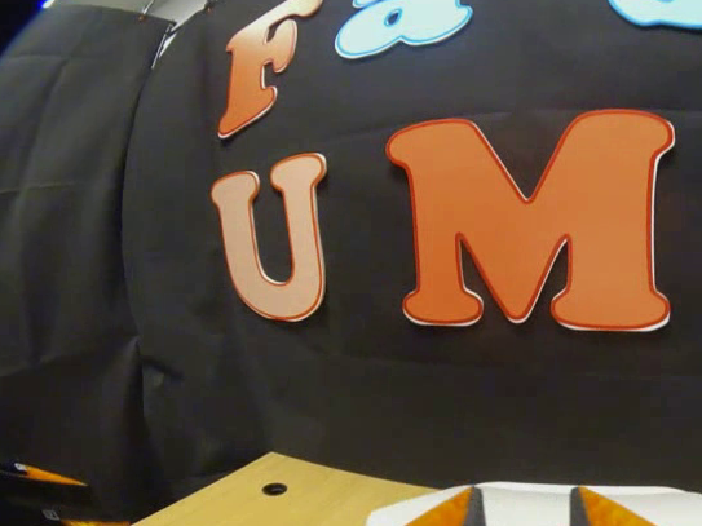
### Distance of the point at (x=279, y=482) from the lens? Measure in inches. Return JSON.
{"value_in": 28.0}

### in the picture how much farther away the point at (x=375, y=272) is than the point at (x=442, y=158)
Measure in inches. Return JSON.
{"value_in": 3.6}

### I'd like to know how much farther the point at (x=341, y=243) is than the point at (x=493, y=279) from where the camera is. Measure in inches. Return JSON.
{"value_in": 5.1}

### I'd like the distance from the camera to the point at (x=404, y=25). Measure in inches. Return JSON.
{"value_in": 20.0}

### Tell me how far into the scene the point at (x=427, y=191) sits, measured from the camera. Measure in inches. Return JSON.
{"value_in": 19.9}

